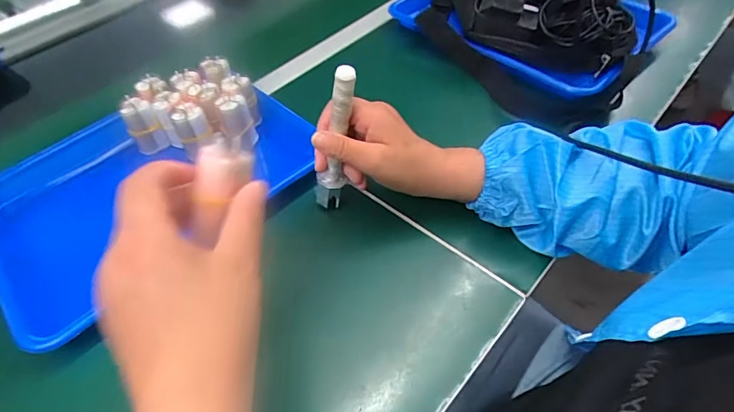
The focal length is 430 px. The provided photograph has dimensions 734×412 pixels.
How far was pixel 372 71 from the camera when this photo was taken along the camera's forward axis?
639 millimetres

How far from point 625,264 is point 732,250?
0.145 meters

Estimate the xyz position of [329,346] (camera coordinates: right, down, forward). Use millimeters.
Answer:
(-44, 163, 499)

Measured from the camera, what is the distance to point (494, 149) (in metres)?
0.397

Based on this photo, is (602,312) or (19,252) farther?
(602,312)

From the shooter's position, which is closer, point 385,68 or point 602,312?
point 385,68

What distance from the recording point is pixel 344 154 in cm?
36.5

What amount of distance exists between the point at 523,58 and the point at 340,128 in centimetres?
30.1

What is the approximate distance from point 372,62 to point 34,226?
48.5 centimetres

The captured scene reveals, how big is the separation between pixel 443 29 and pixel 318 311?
0.450 m

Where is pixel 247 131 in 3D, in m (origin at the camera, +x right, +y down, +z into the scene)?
(-0.141, -0.088, 0.490)

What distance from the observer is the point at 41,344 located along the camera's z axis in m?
0.328

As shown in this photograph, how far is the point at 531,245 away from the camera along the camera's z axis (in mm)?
405

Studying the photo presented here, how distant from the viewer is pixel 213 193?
0.237 meters

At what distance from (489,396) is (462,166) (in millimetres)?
257

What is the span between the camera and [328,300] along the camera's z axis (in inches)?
19.17

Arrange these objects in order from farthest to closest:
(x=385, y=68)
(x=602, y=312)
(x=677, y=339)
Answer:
(x=602, y=312)
(x=385, y=68)
(x=677, y=339)

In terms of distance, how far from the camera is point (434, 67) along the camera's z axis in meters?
0.614

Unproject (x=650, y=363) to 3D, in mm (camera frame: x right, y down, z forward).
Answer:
(154, 85, 246)

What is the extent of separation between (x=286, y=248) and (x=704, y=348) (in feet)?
1.151

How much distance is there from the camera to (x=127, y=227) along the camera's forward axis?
190 millimetres

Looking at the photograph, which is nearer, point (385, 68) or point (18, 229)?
point (18, 229)

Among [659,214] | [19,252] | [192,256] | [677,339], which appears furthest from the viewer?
[19,252]
